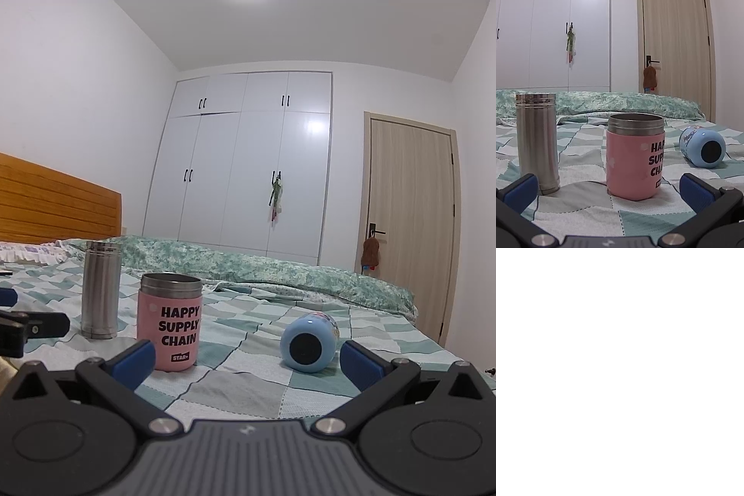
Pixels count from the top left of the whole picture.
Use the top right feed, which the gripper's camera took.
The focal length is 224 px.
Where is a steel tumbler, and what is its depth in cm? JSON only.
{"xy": [537, 143], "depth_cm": 29.4}
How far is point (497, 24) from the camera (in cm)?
210.3
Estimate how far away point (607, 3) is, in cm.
217.3
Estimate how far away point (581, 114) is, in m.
1.059
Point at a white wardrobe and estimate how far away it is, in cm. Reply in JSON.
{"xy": [551, 19], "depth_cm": 214.6}
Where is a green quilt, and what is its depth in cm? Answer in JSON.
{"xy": [610, 103], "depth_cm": 111.3}
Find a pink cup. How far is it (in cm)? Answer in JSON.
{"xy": [634, 157], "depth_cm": 27.3}
